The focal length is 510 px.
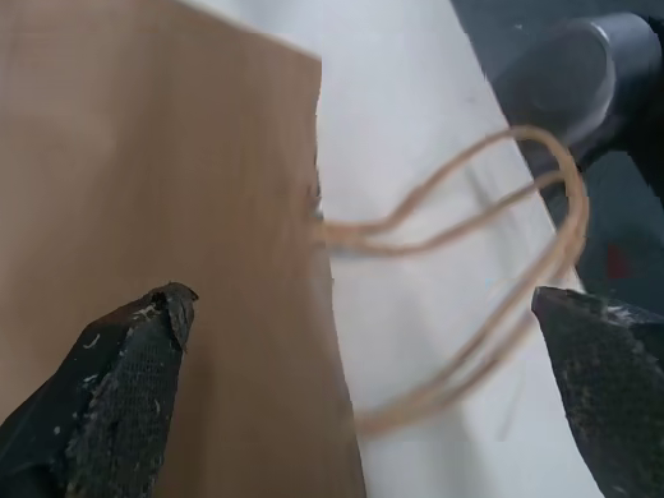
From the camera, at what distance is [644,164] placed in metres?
0.39

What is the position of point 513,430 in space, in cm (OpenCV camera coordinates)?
(6.5, 6.5, 18.0)

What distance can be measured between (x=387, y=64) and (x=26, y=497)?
9.03 inches

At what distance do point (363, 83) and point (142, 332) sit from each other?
0.19 m

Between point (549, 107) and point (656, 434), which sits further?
point (549, 107)

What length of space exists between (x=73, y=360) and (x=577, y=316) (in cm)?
8.2

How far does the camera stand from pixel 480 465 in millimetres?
176

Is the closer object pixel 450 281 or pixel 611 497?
pixel 611 497

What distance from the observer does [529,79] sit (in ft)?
1.28

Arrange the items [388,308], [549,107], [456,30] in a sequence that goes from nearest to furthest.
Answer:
[388,308]
[456,30]
[549,107]

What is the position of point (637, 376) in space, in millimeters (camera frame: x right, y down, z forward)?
(44, 18, 73)

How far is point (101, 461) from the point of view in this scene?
0.06m

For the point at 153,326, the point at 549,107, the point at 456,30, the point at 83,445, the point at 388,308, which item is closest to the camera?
the point at 83,445

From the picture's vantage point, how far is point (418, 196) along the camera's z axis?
0.21 metres

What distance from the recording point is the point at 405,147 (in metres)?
0.22

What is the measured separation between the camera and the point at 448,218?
211mm

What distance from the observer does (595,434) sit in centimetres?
8.3

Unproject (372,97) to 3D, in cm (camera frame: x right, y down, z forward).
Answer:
(1.8, -7.0, 23.5)

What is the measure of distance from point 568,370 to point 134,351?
0.07 metres

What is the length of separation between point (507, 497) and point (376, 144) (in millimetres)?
148

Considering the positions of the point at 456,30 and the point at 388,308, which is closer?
the point at 388,308

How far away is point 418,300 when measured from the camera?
0.20 metres
